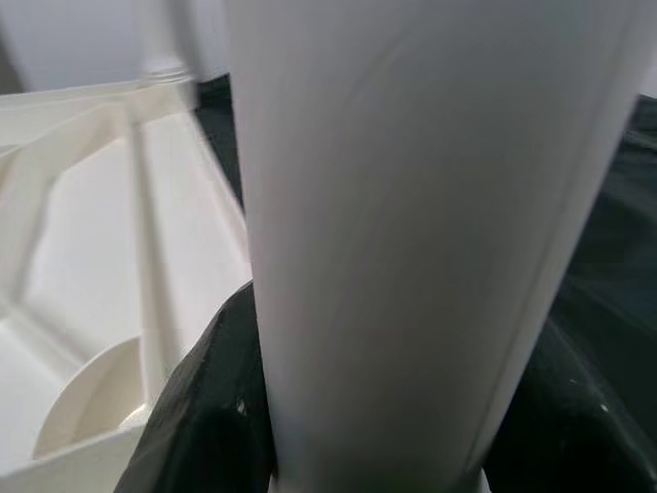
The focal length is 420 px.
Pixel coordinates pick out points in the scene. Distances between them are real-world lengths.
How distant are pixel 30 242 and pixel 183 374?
0.221 m

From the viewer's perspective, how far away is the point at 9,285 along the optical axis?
194 mm

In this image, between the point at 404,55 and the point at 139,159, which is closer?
the point at 404,55

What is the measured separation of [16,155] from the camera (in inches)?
11.36

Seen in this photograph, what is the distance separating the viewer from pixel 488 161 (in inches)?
1.83

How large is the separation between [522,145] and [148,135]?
35.0 cm

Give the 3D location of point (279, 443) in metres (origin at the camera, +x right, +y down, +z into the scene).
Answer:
(-0.007, 0.030, 0.062)

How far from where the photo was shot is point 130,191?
267 millimetres

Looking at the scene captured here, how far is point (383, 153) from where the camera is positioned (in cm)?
4.7

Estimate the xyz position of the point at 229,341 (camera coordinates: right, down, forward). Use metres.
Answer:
(-0.015, 0.015, 0.063)

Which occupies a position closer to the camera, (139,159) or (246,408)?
(246,408)

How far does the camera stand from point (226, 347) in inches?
2.44

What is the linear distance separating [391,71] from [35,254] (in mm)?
239

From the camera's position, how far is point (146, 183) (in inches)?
10.78

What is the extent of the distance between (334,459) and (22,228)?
0.261 metres

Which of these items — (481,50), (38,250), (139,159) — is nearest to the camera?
(481,50)

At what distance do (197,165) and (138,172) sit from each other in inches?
1.60

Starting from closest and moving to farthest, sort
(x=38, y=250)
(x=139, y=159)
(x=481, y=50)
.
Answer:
(x=481, y=50) < (x=38, y=250) < (x=139, y=159)

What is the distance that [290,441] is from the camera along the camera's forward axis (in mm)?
60

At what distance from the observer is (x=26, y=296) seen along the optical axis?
0.186 metres

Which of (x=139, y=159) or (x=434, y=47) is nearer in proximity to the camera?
(x=434, y=47)

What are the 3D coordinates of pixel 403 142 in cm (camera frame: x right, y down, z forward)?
(0.8, -1.1, 4.6)
